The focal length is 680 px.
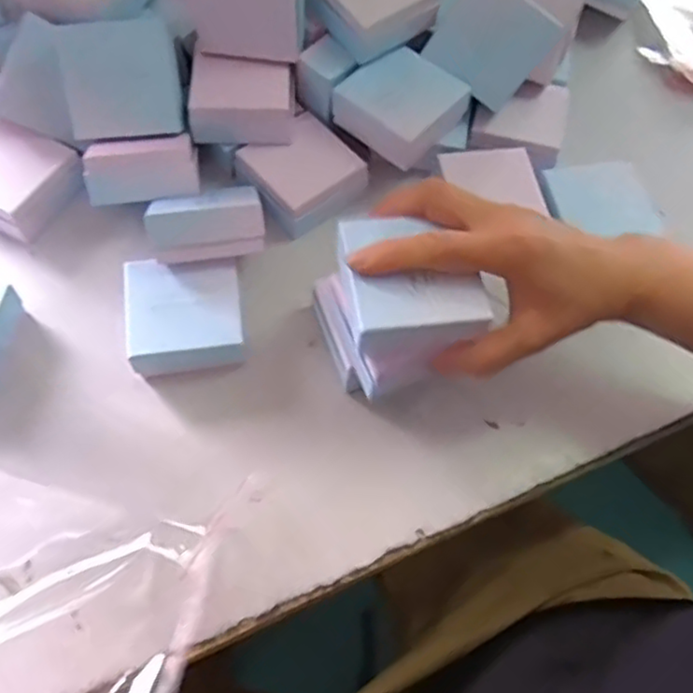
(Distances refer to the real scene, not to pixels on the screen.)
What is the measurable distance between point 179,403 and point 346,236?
0.549ft

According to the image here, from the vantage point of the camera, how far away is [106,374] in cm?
46.2

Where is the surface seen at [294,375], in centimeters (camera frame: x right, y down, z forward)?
(-3.6, 2.0, 47.1)

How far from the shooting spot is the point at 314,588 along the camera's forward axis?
1.342ft

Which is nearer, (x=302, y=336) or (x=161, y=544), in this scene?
(x=161, y=544)

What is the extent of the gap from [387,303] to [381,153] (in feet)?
0.633

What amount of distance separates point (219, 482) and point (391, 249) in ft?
0.600

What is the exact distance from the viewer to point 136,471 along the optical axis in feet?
1.421

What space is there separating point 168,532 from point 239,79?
13.04 inches

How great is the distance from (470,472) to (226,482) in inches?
6.19

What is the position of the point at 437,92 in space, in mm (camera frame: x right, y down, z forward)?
(68, -189, 506)

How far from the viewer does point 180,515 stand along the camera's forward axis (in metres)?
0.417

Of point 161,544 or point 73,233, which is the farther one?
point 73,233

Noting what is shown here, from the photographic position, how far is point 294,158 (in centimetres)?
52.3

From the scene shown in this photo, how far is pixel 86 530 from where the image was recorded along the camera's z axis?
417 millimetres

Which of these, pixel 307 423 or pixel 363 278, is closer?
pixel 363 278

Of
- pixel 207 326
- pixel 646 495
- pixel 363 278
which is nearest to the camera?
pixel 363 278

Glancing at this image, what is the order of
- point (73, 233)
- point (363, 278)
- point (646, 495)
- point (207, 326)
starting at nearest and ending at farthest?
point (363, 278), point (207, 326), point (73, 233), point (646, 495)

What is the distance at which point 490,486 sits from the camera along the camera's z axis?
0.443 meters

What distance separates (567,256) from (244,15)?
288 millimetres

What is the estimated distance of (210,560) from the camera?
0.406 m

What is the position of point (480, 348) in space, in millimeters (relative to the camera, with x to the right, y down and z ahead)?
(77, 1, 391)

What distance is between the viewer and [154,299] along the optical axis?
0.454 meters
